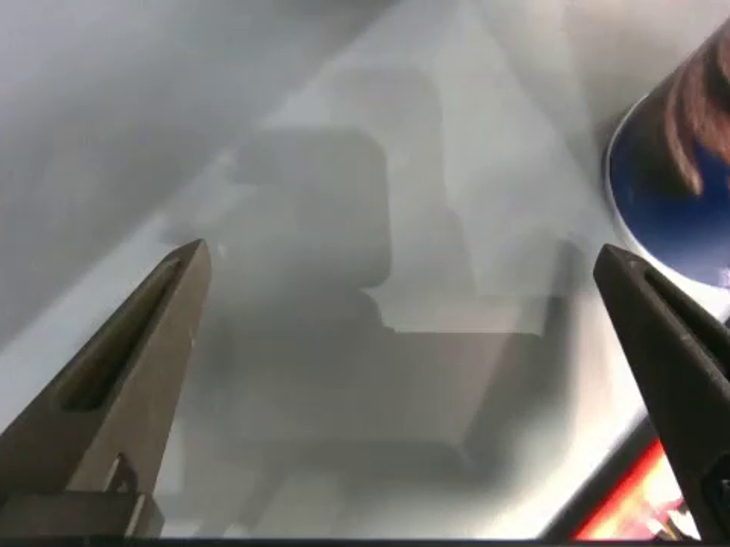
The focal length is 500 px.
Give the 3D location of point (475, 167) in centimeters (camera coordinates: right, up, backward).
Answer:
(3.3, 3.1, -15.0)

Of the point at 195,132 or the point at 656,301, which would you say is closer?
the point at 656,301

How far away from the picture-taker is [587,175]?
0.148 metres

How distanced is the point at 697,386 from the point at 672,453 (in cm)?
1.6

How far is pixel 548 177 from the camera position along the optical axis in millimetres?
148

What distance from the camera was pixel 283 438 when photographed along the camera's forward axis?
134 mm

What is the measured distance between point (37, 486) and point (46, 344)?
93mm

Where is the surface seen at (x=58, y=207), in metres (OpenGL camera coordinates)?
(-0.093, 0.020, -0.152)

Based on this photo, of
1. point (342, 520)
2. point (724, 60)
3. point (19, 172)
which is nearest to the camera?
point (724, 60)

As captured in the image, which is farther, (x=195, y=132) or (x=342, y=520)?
(x=195, y=132)

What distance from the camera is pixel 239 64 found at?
162mm

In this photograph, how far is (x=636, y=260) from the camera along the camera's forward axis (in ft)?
0.387

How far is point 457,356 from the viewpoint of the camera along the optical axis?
0.137 metres

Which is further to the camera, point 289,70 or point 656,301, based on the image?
point 289,70

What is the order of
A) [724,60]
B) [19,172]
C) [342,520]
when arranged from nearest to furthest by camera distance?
[724,60] < [342,520] < [19,172]

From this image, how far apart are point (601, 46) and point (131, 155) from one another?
151 millimetres

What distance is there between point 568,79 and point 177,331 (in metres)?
0.136

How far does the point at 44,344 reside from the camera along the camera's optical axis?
14.3cm

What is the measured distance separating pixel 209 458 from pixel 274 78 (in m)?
0.115

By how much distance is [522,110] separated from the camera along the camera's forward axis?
0.505 feet

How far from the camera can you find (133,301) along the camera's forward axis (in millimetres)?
99

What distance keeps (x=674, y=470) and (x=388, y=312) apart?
0.247 ft

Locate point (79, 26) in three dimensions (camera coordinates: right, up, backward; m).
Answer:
(-0.095, 0.082, -0.167)
